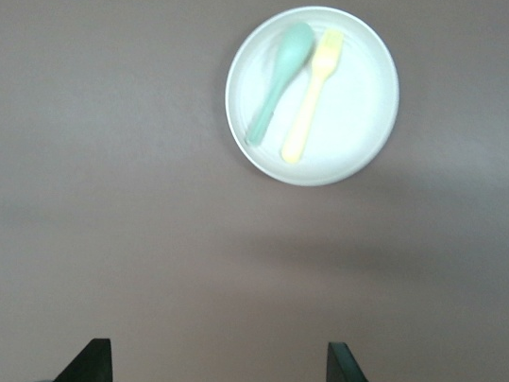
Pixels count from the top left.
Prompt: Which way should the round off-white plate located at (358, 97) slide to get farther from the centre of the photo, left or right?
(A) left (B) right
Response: (B)

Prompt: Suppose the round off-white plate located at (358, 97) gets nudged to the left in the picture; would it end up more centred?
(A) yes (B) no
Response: (A)

